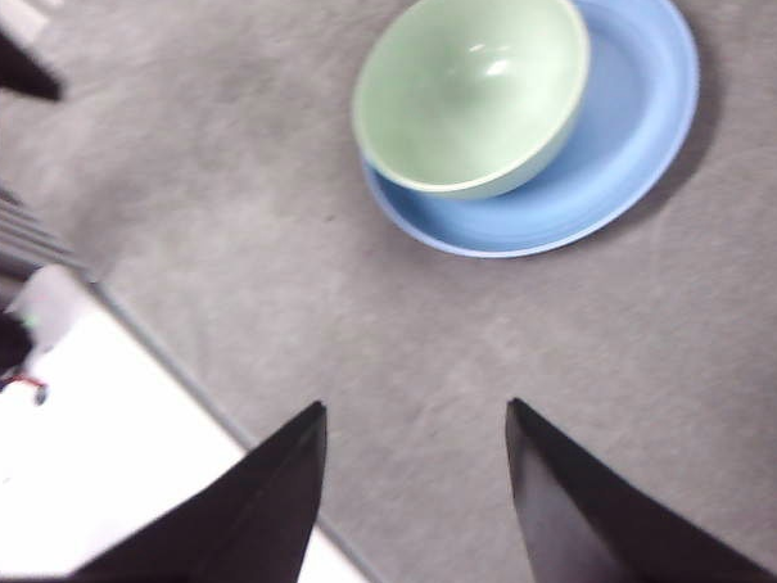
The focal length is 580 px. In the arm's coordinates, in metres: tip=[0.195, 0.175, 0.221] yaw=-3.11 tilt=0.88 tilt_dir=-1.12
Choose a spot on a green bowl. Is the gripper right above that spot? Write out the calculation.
Green bowl: at (470, 89)
Going straight down, the gripper lands at: (588, 487)
Gap right in the picture: about -0.045 m
Gap up in the picture: about 0.248 m
Picture right, in the arm's axes = (cos(yaw), sin(yaw)) = (cos(-3.11), sin(-3.11)) = (-1.000, -0.032)
Picture up, in the arm's axes = (-sin(yaw), cos(yaw)) = (0.032, -1.000)
Move = gap right * picture right + gap up * picture up = -0.045 * (-1.000, -0.032) + 0.248 * (0.032, -1.000) = (0.053, -0.247) m
Target = tip + move = (0.195, 0.175) + (0.053, -0.247) = (0.248, -0.072) m
Length of the move = sqrt(0.053^2 + (-0.247)^2) = 0.253 m
Lined up (within 0.02 m)? 0.253 >= 0.02, so no
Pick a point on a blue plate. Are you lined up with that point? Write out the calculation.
Blue plate: at (644, 80)
Going straight down, the gripper lands at: (588, 487)
Gap right in the picture: about 0.058 m
Gap up in the picture: about 0.223 m
Picture right, in the arm's axes = (cos(yaw), sin(yaw)) = (cos(-3.11), sin(-3.11)) = (-1.000, -0.032)
Picture up, in the arm's axes = (-sin(yaw), cos(yaw)) = (0.032, -1.000)
Move = gap right * picture right + gap up * picture up = 0.058 * (-1.000, -0.032) + 0.223 * (0.032, -1.000) = (-0.051, -0.225) m
Target = tip + move = (0.195, 0.175) + (-0.051, -0.225) = (0.144, -0.050) m
Length of the move = sqrt((-0.051)^2 + (-0.225)^2) = 0.231 m
Lined up (within 0.02 m)? 0.231 >= 0.02, so no
